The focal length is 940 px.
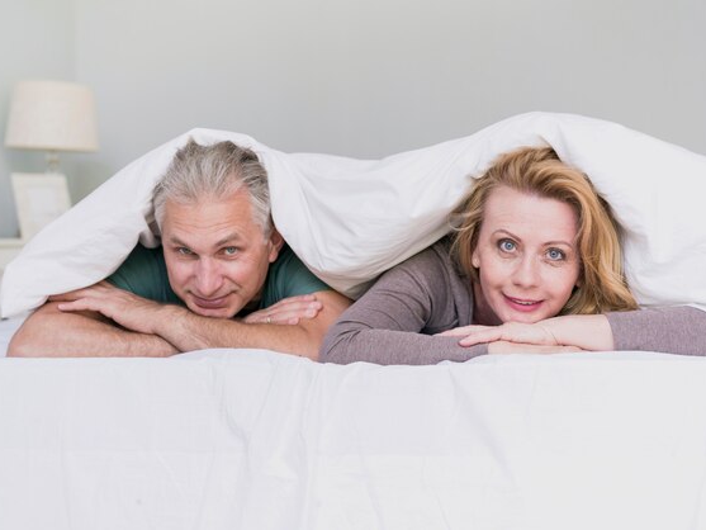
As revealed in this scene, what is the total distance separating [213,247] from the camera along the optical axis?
1.76 m

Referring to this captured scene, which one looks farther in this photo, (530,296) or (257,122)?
(257,122)

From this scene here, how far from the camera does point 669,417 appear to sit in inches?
43.3

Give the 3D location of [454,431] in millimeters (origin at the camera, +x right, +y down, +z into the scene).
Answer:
(122, 200, 1122)

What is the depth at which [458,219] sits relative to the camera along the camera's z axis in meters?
1.62

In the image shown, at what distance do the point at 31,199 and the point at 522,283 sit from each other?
298 cm

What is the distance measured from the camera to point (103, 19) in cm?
478

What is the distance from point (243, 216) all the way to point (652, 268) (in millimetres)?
751

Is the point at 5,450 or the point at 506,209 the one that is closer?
the point at 5,450

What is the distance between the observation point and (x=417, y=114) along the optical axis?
168 inches

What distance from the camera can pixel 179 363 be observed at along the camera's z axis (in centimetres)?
123

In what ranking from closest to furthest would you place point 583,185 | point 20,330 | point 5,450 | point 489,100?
point 5,450, point 583,185, point 20,330, point 489,100

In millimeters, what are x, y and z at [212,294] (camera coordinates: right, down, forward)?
(-269, 57, 1795)

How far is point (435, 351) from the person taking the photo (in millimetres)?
1321

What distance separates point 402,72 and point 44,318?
2.85 metres

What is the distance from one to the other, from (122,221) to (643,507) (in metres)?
1.07

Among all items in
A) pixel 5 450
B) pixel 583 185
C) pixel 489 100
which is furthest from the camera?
pixel 489 100

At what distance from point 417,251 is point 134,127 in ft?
11.0

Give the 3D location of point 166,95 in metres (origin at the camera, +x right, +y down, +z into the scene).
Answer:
(-0.94, -0.85, 4.71)

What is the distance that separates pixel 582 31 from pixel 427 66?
0.69m

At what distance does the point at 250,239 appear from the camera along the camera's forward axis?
1779 millimetres

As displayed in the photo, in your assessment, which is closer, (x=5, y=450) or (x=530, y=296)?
(x=5, y=450)

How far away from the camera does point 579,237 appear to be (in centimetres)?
150
